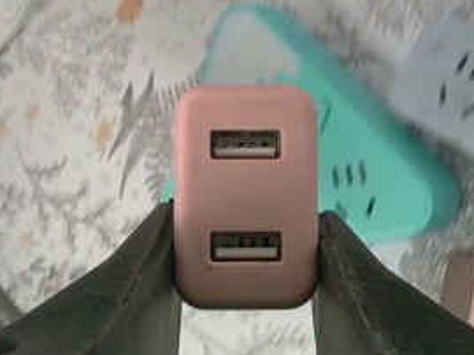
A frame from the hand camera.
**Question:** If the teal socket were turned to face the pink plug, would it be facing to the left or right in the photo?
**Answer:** Left

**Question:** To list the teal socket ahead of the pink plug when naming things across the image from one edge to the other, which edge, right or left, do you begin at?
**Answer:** Right

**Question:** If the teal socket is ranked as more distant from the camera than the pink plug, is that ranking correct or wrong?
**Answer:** Correct

